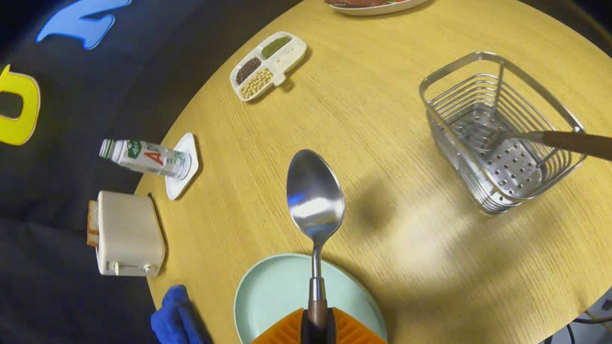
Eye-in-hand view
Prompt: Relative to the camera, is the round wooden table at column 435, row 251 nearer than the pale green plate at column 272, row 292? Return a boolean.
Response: true

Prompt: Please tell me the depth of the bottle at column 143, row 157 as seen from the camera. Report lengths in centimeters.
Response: 35.8 centimeters from the camera.

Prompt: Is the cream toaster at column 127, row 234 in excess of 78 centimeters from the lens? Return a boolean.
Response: false

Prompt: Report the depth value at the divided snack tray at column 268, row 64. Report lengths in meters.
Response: Maybe 0.377 meters.

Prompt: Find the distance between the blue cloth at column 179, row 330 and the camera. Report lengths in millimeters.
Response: Close to 284 millimeters.

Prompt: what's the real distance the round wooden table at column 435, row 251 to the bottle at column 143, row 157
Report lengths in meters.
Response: roughly 0.438 meters

